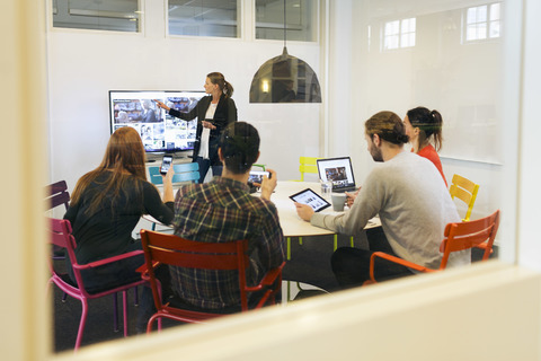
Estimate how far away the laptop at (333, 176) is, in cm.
292.0
